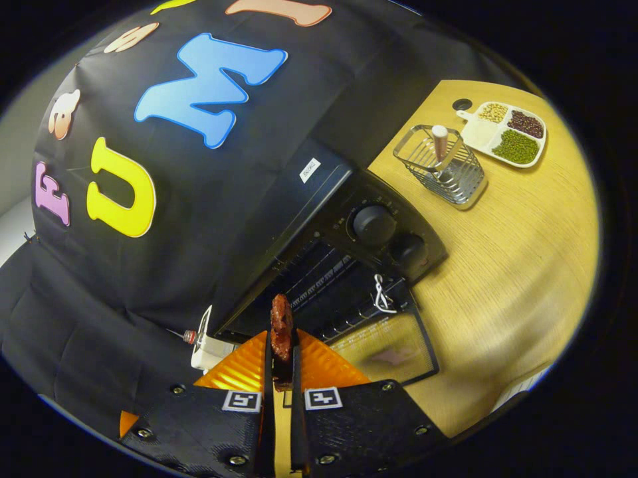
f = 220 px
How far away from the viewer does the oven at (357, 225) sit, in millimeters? 174 mm.
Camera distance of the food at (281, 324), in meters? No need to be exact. 0.12 m.
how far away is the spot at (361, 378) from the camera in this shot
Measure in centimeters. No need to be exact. 8 cm.
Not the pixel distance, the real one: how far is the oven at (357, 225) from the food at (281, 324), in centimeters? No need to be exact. 11 cm.
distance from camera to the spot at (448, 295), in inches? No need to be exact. 8 in.
